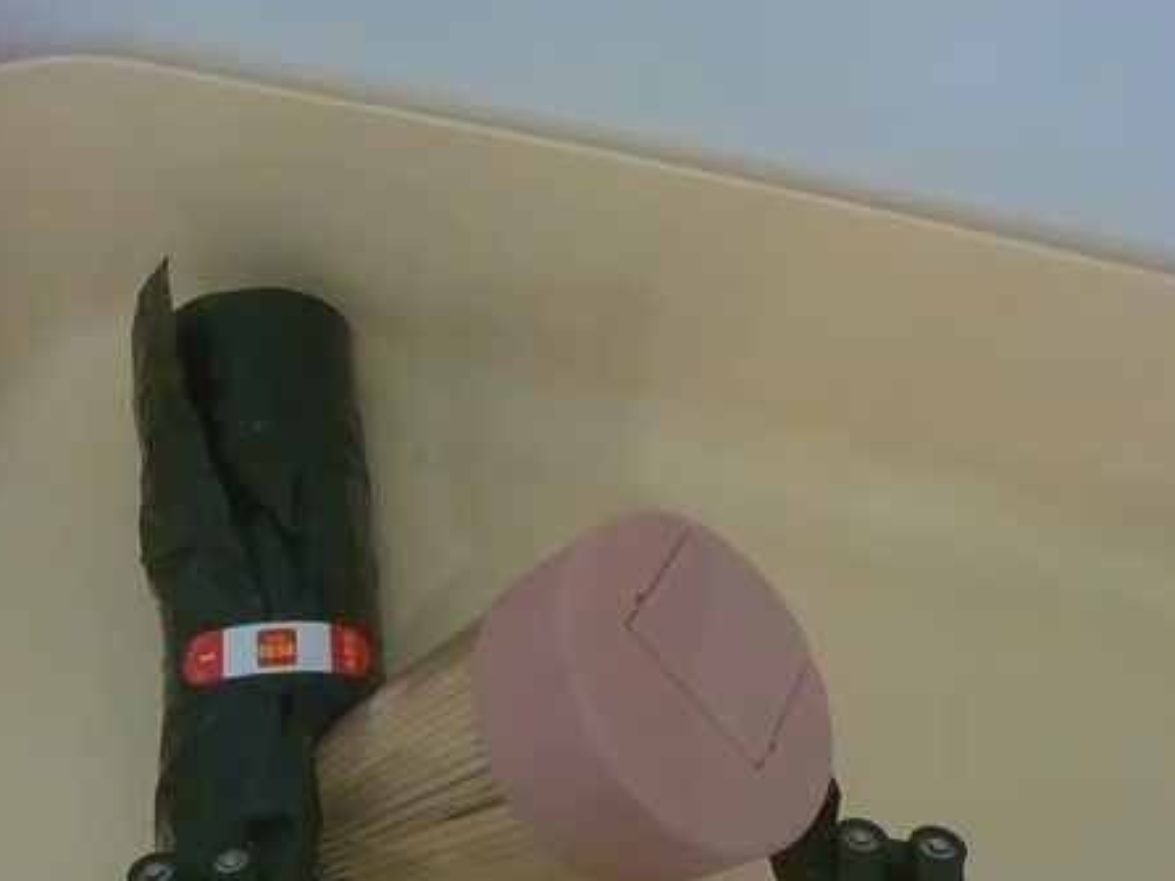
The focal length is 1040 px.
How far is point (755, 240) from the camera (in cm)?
20.4
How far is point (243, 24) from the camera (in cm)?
21.6
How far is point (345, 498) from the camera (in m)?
0.219
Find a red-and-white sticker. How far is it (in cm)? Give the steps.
Pixel: (232, 653)
Edges: (181, 656), (368, 646)
Apparent size = √((368 - 181)² + (656 - 646)²) = 187 px
True size ≈ 3.6 cm
Distance from the camera = focal length × true size / apparent size = 1040 × 3.6 / 187 = 20.0 cm
